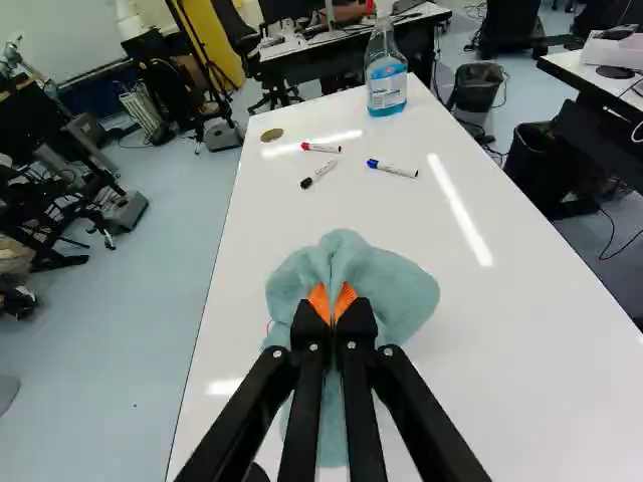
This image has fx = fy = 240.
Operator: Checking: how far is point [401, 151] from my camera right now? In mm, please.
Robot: 573 millimetres, roughly.
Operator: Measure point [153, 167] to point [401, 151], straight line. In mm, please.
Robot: It's about 2983 millimetres.
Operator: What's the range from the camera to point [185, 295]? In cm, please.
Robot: Close to 142.1 centimetres.
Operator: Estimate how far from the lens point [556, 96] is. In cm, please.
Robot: 196.2 centimetres from the camera.
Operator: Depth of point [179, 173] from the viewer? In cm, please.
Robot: The camera is 237.4 centimetres from point [179, 173].
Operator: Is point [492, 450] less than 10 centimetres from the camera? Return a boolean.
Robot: False
